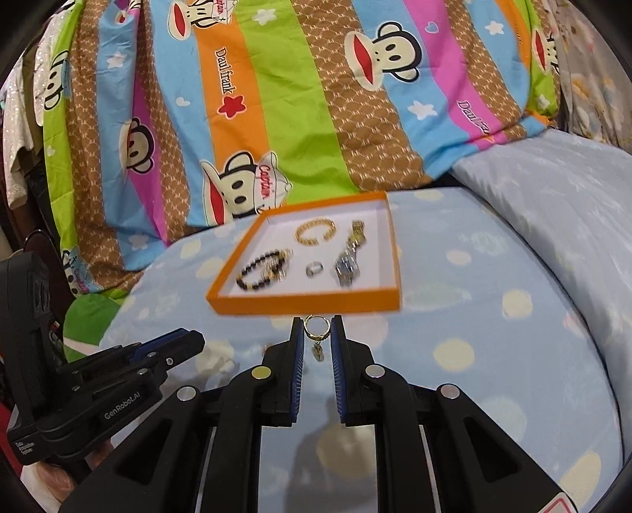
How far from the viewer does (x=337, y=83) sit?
43.3cm

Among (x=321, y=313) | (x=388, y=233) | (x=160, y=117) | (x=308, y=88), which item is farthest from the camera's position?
(x=160, y=117)

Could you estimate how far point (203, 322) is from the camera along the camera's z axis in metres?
0.271

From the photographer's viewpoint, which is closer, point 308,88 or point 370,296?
point 370,296

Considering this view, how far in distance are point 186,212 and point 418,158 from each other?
1.755 ft

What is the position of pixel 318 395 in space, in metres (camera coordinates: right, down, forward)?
(0.001, 0.101, 0.172)

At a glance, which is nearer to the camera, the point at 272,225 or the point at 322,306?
the point at 322,306

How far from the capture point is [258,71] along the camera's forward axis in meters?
0.442

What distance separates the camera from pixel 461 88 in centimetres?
40.5

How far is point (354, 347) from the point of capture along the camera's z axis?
0.090 meters

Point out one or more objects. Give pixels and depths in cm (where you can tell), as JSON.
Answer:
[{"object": "orange tray", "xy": [304, 304], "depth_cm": 22.9}, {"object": "pale blue pillow", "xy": [553, 205]}, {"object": "dangling charm", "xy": [316, 336], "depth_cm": 12.4}]

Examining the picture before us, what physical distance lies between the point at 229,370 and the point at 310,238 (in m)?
0.211

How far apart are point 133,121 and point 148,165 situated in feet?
0.540

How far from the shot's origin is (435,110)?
1.366 ft

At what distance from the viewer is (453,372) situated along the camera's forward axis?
153mm

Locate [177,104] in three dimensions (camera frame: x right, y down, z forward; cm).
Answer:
(-34.5, -39.6, 43.5)

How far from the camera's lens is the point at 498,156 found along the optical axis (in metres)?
0.340

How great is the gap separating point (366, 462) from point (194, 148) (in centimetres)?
61.9
